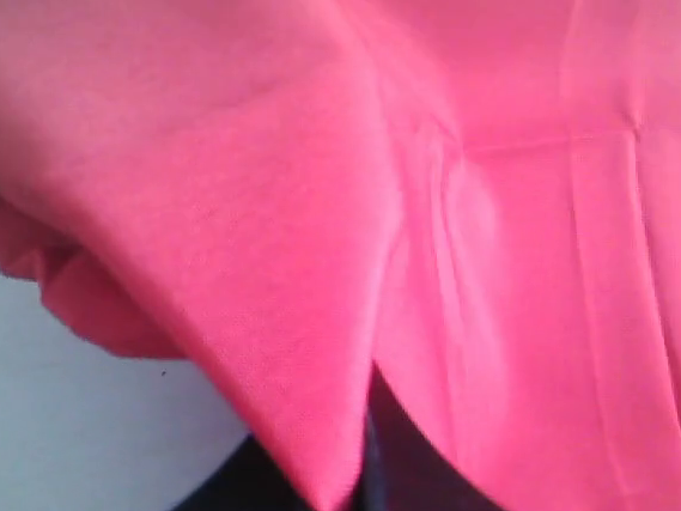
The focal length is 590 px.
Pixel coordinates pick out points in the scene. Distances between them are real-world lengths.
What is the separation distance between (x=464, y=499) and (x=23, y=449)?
0.281m

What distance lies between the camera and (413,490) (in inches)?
2.85

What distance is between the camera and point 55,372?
29.3 centimetres

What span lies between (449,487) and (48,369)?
27.0 centimetres

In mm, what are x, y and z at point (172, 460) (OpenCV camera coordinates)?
(-86, 105, 305)

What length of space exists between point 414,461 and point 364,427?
0.011m

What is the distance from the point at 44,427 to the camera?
0.290 metres

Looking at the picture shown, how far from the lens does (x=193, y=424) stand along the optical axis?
30.9 centimetres

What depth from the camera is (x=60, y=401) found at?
0.960 ft

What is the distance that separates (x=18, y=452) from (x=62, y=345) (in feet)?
0.176

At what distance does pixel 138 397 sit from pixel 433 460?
0.255 m

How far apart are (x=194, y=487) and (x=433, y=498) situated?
0.879ft

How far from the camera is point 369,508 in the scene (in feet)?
0.228

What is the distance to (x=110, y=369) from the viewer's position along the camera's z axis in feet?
0.984

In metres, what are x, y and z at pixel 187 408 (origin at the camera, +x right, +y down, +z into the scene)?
(-0.080, 0.079, 0.308)

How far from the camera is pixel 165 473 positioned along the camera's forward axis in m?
0.304

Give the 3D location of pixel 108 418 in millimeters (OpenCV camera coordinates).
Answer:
(-117, 82, 298)

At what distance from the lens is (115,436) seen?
0.981 ft
